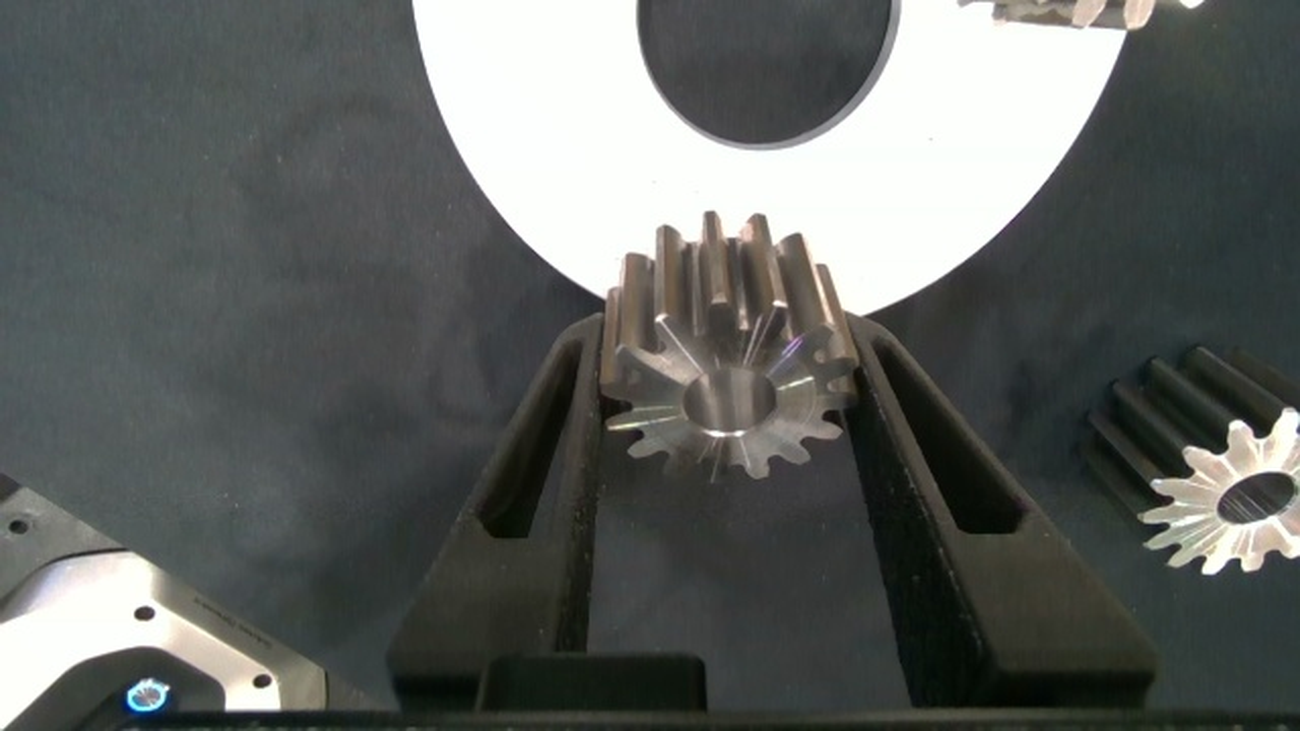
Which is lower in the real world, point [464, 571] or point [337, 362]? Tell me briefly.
It's point [337, 362].

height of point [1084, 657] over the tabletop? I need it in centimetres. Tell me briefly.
Its height is 10.7 centimeters.

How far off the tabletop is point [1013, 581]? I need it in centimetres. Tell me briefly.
It's 9.8 centimeters up.

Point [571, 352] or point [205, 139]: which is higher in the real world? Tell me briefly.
It's point [571, 352].

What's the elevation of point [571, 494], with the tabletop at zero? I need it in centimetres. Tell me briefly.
Its height is 8.7 centimeters.

